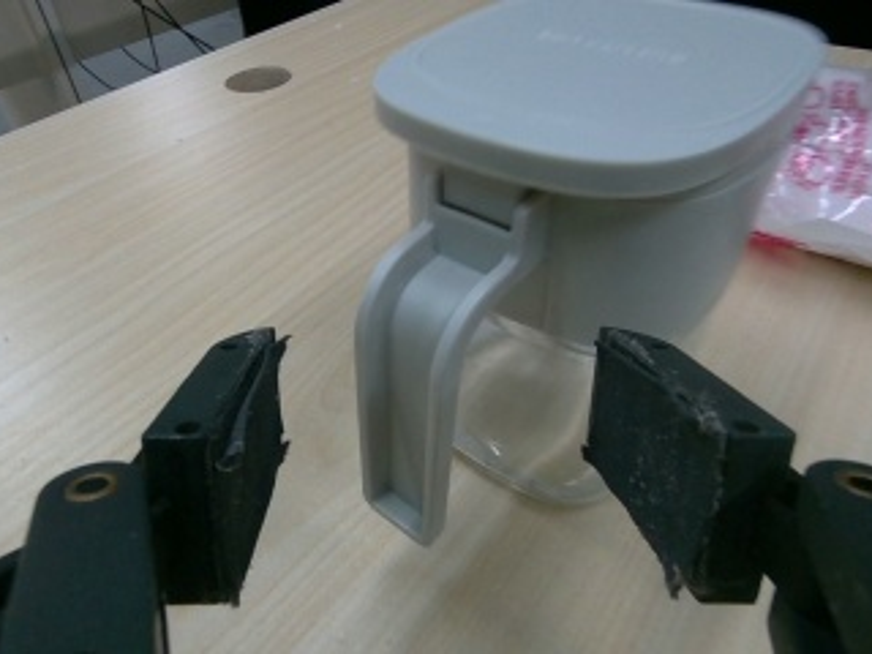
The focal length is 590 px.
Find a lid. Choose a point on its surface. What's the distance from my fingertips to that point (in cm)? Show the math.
Where the fingertips would meet: at (440, 366), depth ≈ 11.4 cm
Lid: at (609, 99), depth ≈ 10.7 cm
Forward = object depth − fingertip depth = 10.7 − 11.4 = -0.7 cm
Right of the fingertips ≈ 3.0 cm
Down from the fingertips ≈ -4.9 cm
Distance = √(forward² + right² + down²) = √((-0.7)² + 3.0² + (-4.9)²) = 5.8 cm
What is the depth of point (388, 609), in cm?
15.3
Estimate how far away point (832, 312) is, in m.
0.222
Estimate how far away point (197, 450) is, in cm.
7.0
